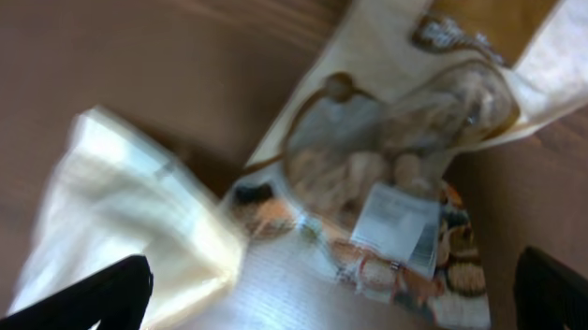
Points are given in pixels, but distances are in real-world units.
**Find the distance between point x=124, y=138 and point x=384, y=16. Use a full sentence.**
Measured in 3D, the distance from point x=124, y=138 to point x=384, y=16 is 7.5in.

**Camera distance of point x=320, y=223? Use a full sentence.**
In this image, the depth of point x=320, y=223 is roughly 6.9in.

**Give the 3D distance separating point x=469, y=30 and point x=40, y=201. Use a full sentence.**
The segment joining point x=469, y=30 and point x=40, y=201 has a length of 12.2in.

